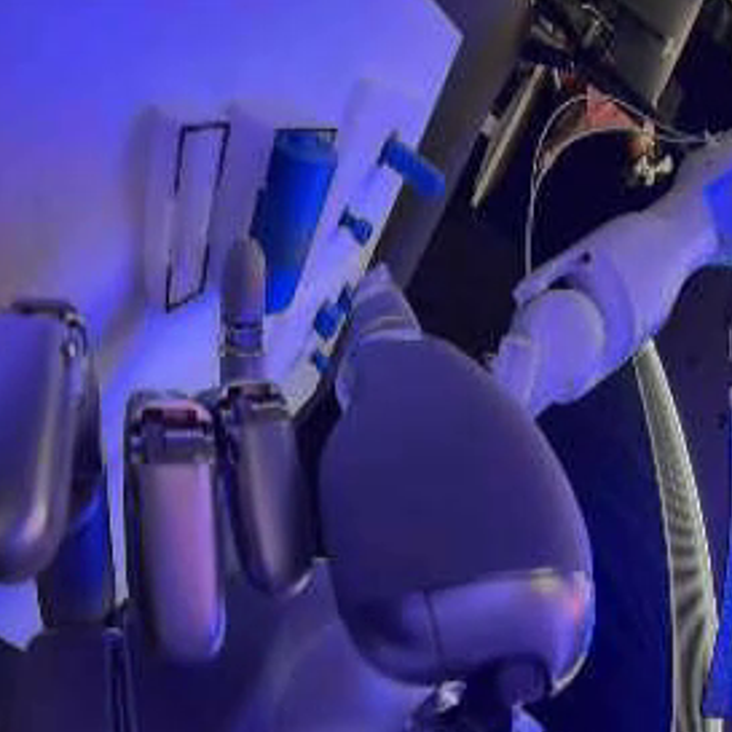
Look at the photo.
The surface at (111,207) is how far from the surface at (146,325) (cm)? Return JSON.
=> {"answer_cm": 4.9}
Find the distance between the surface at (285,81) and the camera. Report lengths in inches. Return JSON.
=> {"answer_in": 4.7}
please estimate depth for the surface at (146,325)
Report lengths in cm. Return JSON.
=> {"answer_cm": 12.3}
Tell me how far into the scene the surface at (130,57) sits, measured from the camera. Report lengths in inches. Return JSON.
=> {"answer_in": 2.5}
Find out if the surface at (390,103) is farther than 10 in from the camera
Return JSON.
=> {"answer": false}
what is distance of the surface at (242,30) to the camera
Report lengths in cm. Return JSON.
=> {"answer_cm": 8.9}
